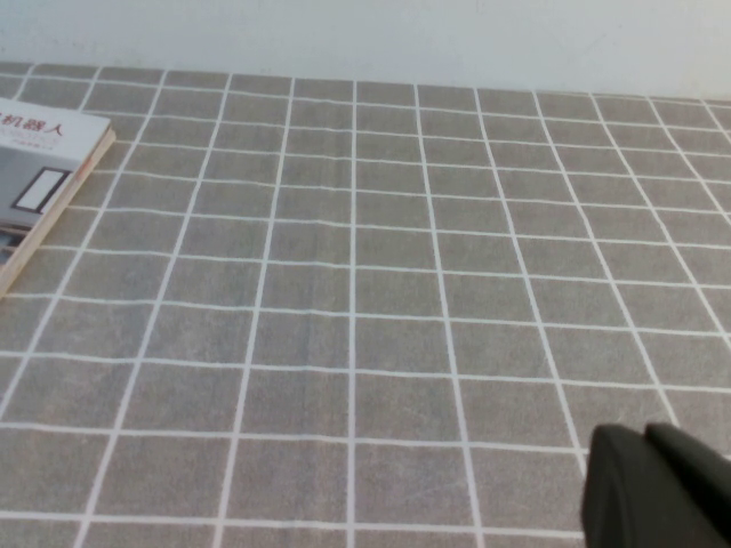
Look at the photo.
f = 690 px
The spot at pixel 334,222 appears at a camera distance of 40.7 centimetres.
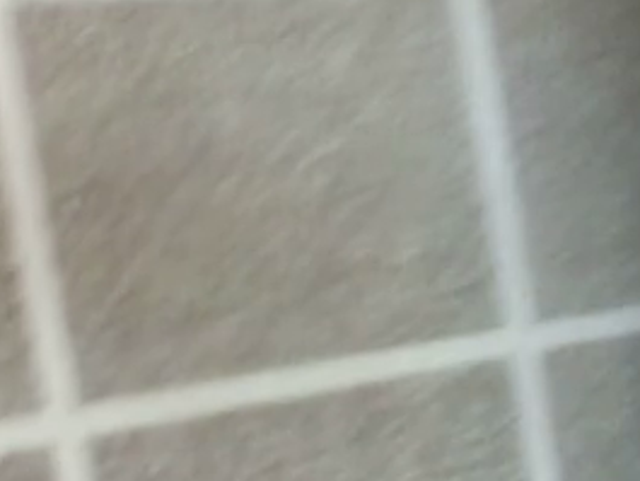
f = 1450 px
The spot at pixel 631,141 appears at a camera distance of 19.1 centimetres.
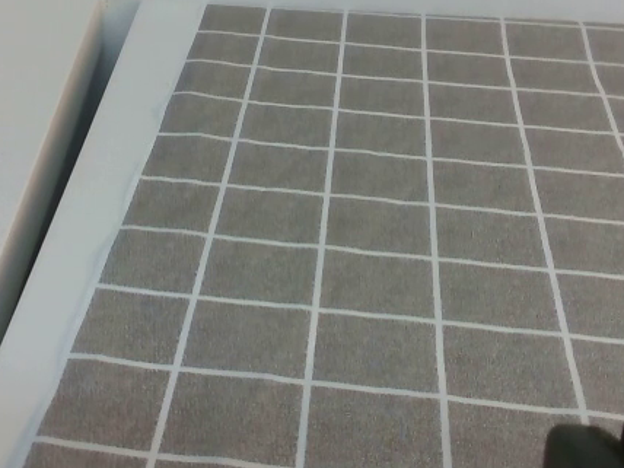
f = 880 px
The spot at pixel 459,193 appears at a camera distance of 43.4 centimetres.
